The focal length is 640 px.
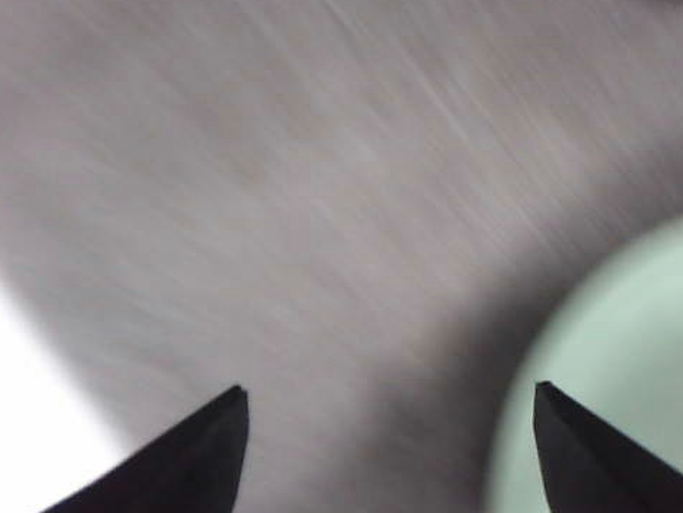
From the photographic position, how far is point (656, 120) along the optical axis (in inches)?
8.25

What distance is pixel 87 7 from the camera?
0.695ft

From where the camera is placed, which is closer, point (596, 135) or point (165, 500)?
point (165, 500)

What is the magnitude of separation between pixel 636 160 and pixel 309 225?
110 mm

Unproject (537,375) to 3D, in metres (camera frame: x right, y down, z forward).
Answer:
(0.056, 0.034, 0.182)

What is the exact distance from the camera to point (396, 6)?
0.699 feet

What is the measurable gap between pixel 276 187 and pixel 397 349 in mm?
64

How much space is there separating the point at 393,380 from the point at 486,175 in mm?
73

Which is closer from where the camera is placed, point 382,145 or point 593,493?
point 593,493

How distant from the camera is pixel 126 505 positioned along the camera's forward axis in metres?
0.077

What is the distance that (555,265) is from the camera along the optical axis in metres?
0.204

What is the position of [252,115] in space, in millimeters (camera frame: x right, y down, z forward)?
(-28, -45, 210)

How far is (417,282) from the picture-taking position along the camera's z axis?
204 millimetres

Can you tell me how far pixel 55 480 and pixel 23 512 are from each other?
12mm

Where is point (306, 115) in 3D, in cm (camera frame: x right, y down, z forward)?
(-1.1, -4.6, 21.0)

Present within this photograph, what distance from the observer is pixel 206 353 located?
20.3cm

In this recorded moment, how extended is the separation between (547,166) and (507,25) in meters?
0.050

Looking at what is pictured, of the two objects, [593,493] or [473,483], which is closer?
[593,493]

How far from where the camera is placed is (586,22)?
0.213 meters

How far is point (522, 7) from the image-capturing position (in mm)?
213

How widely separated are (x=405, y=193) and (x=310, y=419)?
3.02 inches
